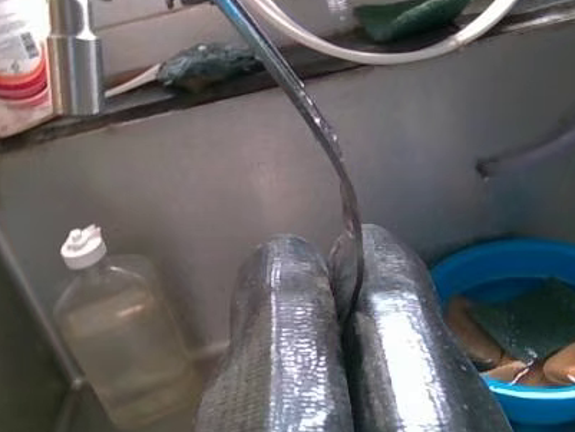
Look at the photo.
Which is more close to camera, point <179, 304> or point <469, 38>?
A. point <179, 304>
B. point <469, 38>
Answer: B
Which is more close to camera, point <436, 15> or point <382, 276>?
A. point <436, 15>
B. point <382, 276>
Answer: B
Which is more close to camera, point <15, 3> or point <514, 293>?
A. point <15, 3>
B. point <514, 293>
Answer: A
For this image, determine the depth of point <192, 66>.
A. 38.3 cm
B. 71.6 cm
C. 10.9 cm
D. 20.5 cm
Answer: A
Point <179, 304> from point <192, 66>, distance?
A. 10.2 cm
B. 18.9 cm
Answer: B
Point <436, 15> is how far from point <15, 3>?
A. 17.1 cm
B. 27.8 cm
Answer: B
